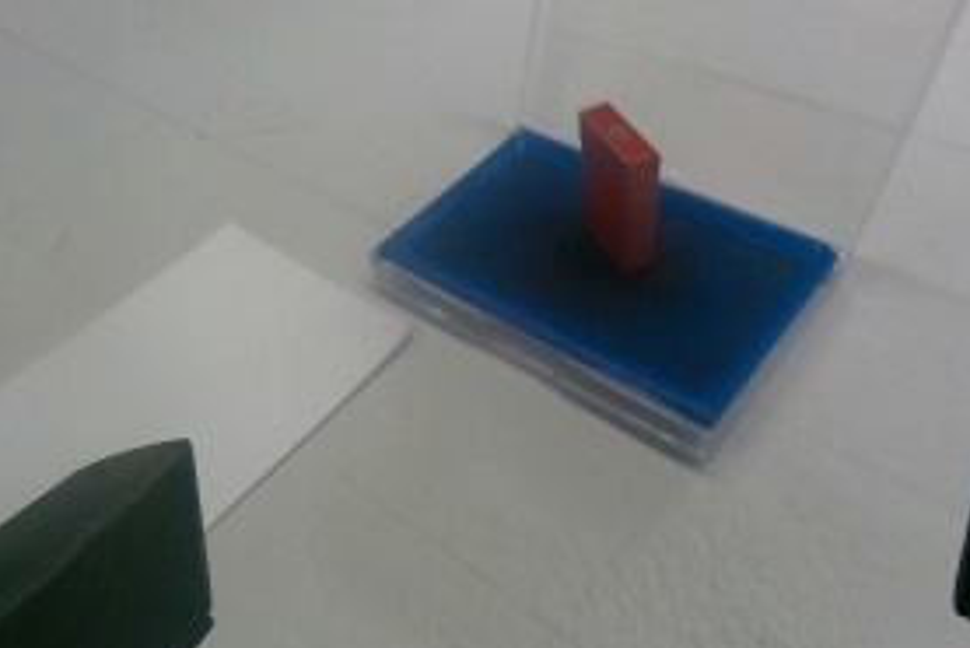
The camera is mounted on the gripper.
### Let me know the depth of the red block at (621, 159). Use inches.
8.6 in.

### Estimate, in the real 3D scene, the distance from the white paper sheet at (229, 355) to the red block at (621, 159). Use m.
0.147 m.

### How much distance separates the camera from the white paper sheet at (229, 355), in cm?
26.4 cm.

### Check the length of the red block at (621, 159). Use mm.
46 mm.

